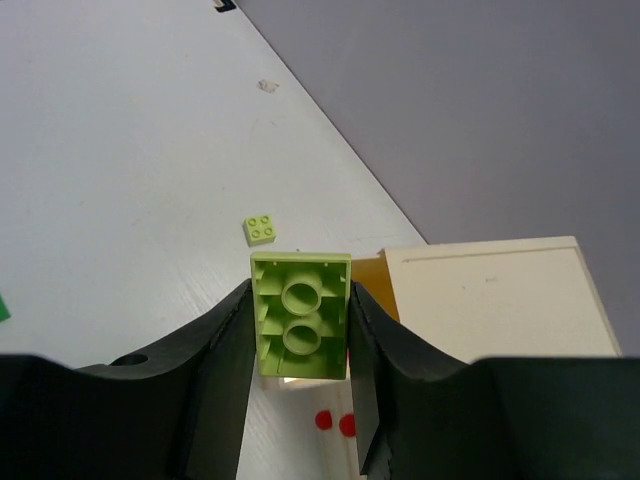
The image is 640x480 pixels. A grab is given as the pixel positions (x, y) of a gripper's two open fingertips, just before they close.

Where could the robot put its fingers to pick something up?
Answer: [[237, 236], [279, 228]]

